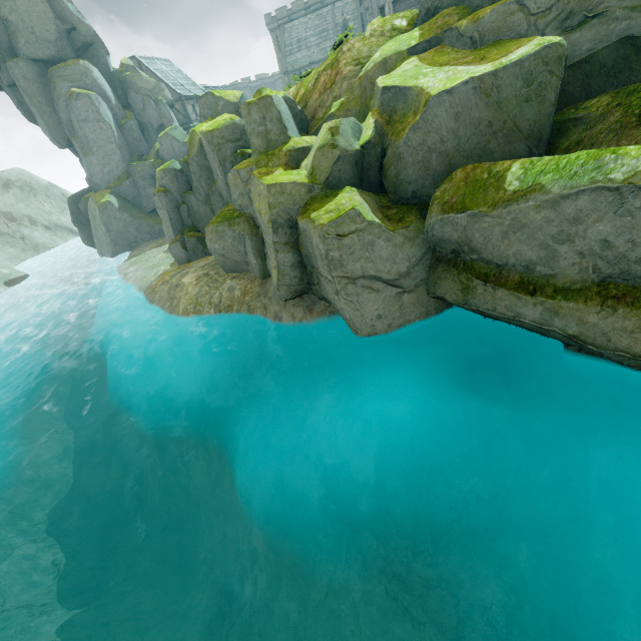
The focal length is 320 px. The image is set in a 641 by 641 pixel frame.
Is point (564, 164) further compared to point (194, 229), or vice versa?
point (194, 229)

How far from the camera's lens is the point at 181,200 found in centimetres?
2058

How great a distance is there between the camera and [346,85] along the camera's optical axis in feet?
43.2

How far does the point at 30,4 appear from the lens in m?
29.0

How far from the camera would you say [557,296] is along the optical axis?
7281mm

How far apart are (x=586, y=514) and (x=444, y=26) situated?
1576 centimetres

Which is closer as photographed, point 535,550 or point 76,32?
point 535,550

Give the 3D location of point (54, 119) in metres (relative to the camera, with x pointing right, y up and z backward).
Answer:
(-26.81, 20.25, -32.31)

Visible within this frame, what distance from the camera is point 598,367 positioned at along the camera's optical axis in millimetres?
7914

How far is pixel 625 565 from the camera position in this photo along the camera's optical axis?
6.54m

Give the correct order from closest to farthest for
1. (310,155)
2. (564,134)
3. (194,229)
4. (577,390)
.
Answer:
(577,390) → (564,134) → (310,155) → (194,229)

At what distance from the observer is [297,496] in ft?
32.9

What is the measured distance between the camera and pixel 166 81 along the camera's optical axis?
4459 centimetres

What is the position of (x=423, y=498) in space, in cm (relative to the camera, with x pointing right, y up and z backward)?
(295, -511, -921)

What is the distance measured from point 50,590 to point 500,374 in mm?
19824

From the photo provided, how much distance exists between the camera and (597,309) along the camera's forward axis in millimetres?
6738

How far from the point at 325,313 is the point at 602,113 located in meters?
9.73

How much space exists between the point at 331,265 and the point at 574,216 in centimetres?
576

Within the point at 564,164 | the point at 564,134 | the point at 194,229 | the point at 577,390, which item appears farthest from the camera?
the point at 194,229

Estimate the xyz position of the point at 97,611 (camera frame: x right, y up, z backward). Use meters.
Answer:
(-8.66, -11.31, -12.46)

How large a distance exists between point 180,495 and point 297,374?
32.7ft

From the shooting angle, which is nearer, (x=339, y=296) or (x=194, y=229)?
(x=339, y=296)

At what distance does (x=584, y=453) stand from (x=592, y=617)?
316cm
